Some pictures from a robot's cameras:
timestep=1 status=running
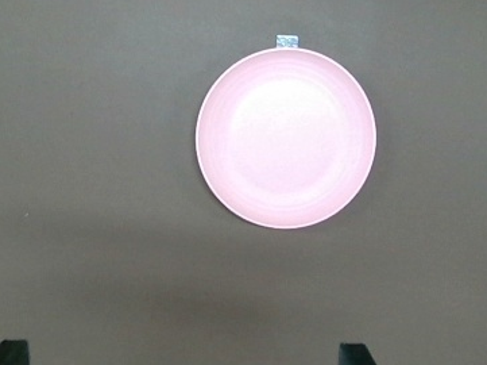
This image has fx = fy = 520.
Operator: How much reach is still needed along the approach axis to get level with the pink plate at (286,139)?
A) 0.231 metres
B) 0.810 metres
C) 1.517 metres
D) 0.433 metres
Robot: D) 0.433 metres
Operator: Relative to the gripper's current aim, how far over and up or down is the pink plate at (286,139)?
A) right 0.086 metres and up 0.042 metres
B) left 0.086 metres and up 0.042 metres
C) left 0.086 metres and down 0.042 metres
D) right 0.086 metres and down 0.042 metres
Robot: A) right 0.086 metres and up 0.042 metres
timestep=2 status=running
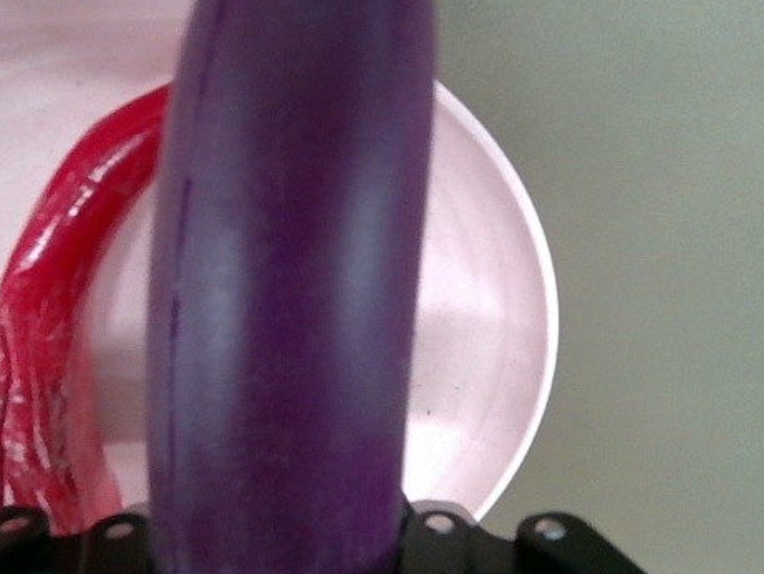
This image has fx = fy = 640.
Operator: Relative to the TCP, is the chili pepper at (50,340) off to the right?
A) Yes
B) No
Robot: B) No
